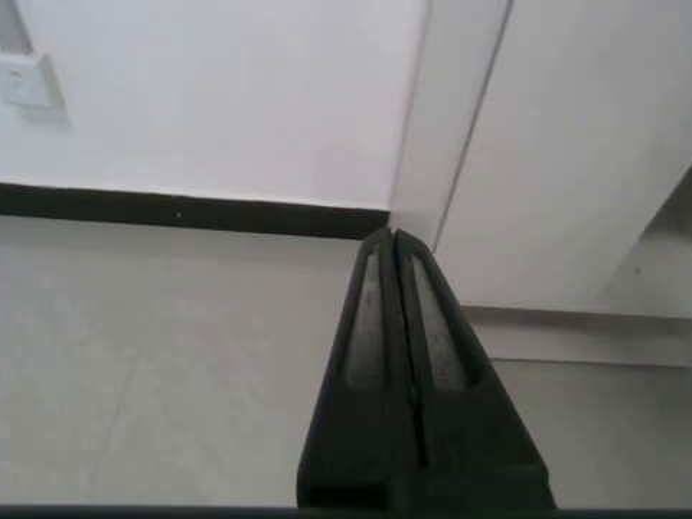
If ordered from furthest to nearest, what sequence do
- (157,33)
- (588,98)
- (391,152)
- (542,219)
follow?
1. (391,152)
2. (157,33)
3. (542,219)
4. (588,98)

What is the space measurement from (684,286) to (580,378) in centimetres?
19.6

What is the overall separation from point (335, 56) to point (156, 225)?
405 mm

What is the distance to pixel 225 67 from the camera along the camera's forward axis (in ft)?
2.074

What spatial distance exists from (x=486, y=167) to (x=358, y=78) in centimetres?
28.4

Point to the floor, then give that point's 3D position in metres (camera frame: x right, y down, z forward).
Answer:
(111, 376), at (-0.305, 0.153, 0.612)

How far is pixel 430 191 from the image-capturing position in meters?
0.526

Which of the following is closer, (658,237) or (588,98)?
(588,98)

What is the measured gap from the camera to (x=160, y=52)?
0.618 metres

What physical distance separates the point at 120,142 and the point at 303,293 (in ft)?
1.157

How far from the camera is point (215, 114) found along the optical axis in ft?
2.220

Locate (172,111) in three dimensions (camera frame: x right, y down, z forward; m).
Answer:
(-0.246, -0.209, 0.672)

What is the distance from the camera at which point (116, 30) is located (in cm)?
59.8

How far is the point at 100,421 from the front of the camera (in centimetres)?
57.2

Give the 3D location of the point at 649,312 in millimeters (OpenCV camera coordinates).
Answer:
(412, 72, 624)

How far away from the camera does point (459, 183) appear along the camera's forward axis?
0.454 metres

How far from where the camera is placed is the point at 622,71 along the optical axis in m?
0.386
